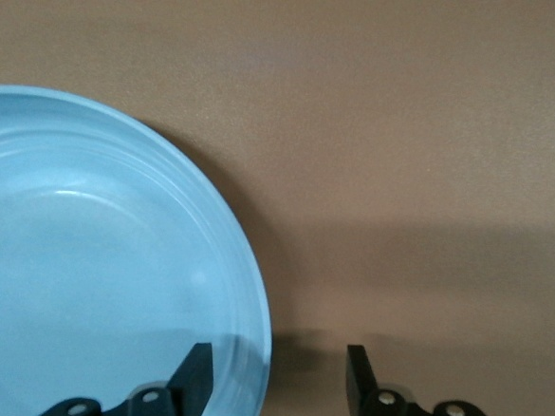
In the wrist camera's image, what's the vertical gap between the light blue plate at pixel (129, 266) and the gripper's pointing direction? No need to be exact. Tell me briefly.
It's 44 mm up.

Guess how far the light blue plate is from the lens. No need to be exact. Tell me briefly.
Somewhere near 159 mm.

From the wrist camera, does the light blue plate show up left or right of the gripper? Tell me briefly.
Confirmed: left.

